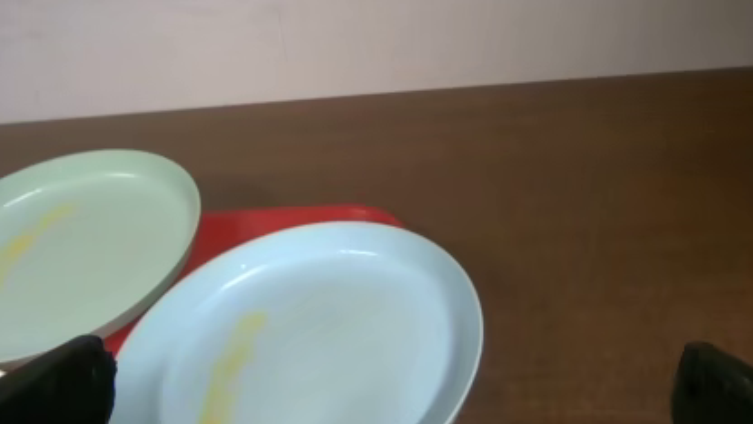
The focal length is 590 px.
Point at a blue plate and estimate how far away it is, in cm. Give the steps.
Position in the image: (290, 363)
Opposite edges: (120, 351), (480, 351)
Apparent span = 480 - 120 = 360 px
True span ≈ 18.5 cm
Depth = focal length · true span / apparent span = 590 · 18.5 / 360 = 30.3 cm
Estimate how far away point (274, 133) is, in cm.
56.9
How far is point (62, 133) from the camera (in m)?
0.60
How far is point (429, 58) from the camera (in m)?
0.62
